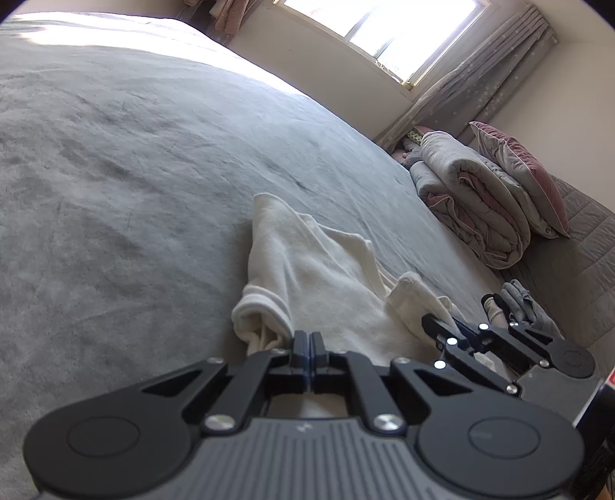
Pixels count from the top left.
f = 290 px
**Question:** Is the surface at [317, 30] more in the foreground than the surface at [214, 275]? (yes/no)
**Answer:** No.

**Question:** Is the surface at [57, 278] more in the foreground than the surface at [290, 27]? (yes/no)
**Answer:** Yes.

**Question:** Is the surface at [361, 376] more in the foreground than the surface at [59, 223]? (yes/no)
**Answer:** Yes.

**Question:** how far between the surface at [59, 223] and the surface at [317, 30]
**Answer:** Roughly 2510 millimeters.

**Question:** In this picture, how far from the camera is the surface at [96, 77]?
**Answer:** Roughly 227 millimeters.

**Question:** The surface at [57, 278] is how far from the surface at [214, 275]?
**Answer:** Roughly 92 millimeters.

